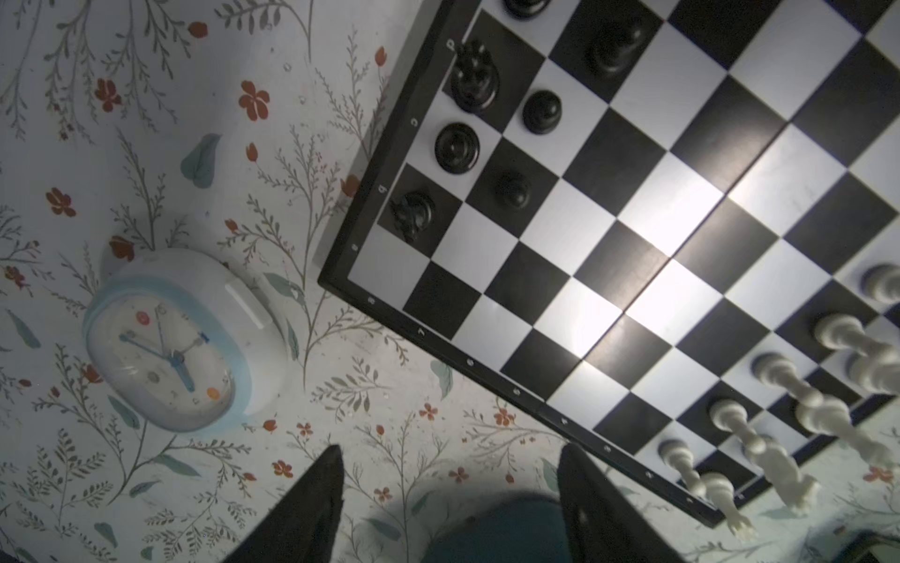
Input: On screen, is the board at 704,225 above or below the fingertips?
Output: above
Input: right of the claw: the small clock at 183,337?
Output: no
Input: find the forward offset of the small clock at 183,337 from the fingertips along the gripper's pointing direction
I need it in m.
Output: 0.086
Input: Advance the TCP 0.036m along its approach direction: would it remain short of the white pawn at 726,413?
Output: yes
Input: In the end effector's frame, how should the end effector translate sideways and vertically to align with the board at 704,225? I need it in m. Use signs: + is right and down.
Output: [0.117, -0.045]
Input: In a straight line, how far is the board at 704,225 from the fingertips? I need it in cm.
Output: 14.6
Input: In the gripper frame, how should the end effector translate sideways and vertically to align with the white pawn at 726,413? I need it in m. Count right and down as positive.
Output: [0.146, 0.044]
